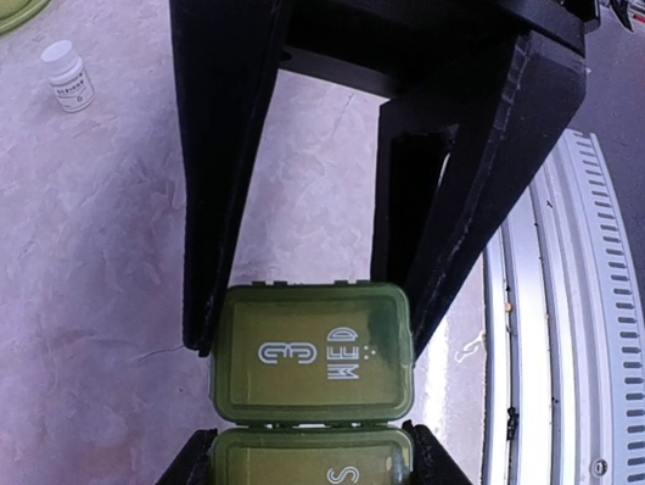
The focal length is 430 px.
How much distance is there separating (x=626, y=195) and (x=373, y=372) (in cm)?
34.1

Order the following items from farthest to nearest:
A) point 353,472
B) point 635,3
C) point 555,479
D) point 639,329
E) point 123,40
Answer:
point 635,3
point 123,40
point 639,329
point 555,479
point 353,472

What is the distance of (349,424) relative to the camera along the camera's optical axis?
7.9 centimetres

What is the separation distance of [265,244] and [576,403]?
220mm

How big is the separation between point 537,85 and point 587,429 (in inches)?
9.27

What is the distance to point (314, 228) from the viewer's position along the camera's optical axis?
27.4 centimetres

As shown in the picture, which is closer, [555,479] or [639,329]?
[555,479]

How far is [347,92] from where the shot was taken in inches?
13.41

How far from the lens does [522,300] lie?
255 mm

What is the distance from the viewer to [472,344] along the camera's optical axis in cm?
24.0

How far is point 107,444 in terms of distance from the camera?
0.200 m

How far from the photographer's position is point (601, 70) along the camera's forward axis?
39.5cm

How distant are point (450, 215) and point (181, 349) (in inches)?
7.63

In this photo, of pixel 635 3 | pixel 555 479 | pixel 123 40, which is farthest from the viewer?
pixel 635 3

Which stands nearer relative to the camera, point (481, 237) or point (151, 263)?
point (481, 237)

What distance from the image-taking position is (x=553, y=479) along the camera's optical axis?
0.199 m

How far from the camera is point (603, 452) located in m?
0.204

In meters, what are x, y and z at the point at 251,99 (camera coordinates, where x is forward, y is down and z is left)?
(0.064, -0.022, 0.011)

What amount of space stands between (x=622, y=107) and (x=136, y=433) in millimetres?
511

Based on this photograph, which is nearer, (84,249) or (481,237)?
(481,237)

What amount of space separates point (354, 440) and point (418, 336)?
0.028 m

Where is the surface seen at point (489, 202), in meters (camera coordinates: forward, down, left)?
(0.078, -0.007, -0.032)

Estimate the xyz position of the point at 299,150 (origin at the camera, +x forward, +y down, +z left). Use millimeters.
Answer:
(306, -66, 16)
